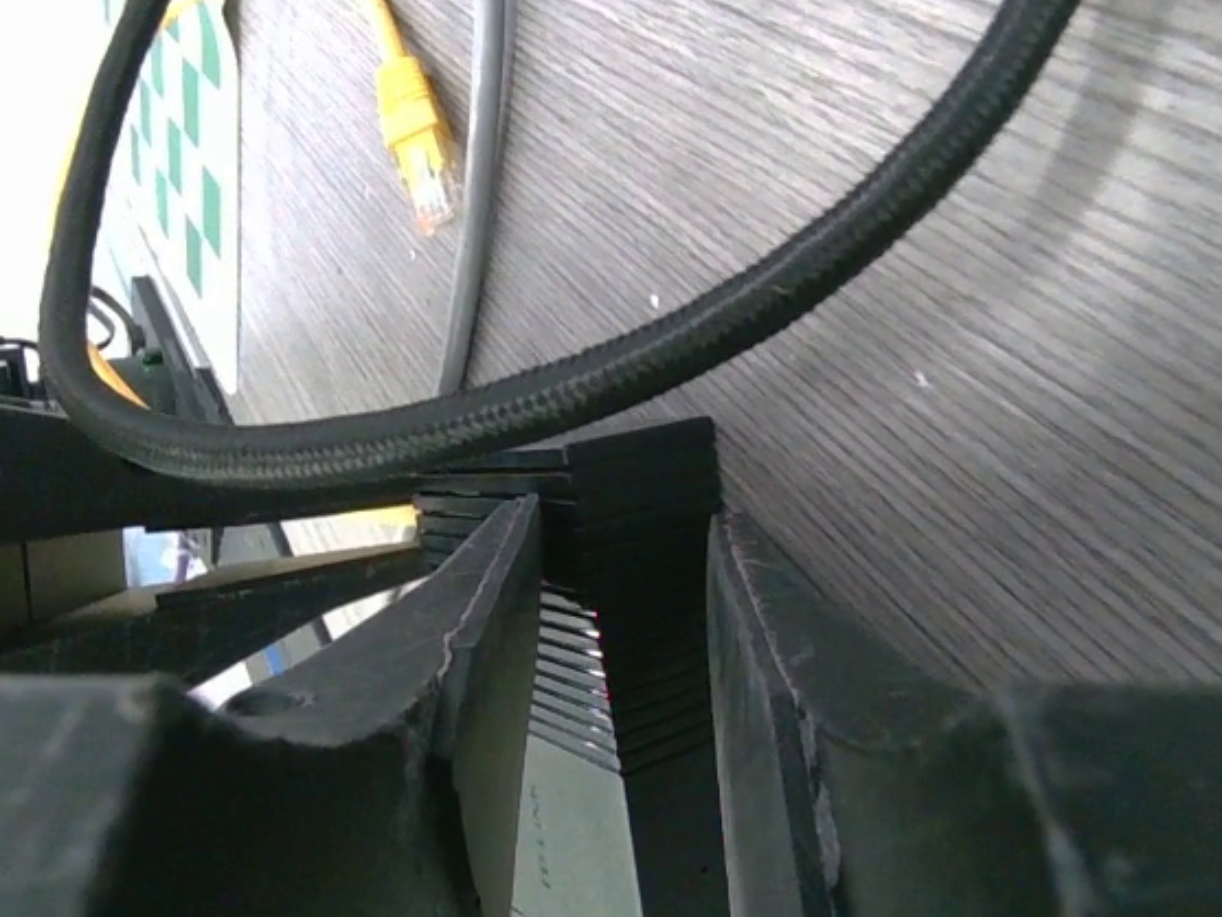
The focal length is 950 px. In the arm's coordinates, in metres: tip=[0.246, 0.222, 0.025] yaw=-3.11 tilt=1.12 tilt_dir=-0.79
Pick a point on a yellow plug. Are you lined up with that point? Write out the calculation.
Yellow plug: at (415, 130)
Spot straight below the gripper: (706, 509)
Offset right in the image ≈ -0.091 m
Offset up in the image ≈ 0.070 m
Image right, in the arm's axes = (cos(yaw), sin(yaw)) = (cos(-3.11), sin(-3.11)) = (-1.000, -0.032)
Image up, in the arm's axes = (-sin(yaw), cos(yaw)) = (0.032, -1.000)
Move = offset right × image right + offset up × image up = -0.091 × (-1.000, -0.032) + 0.070 × (0.032, -1.000) = (0.093, -0.067) m
Target = tip + move = (0.246, 0.222) + (0.093, -0.067) = (0.339, 0.155) m
Length of the move = √(0.093² + (-0.067)²) = 0.115 m
Lined up (within 0.02 m)? 0.115 ≥ 0.02, so no
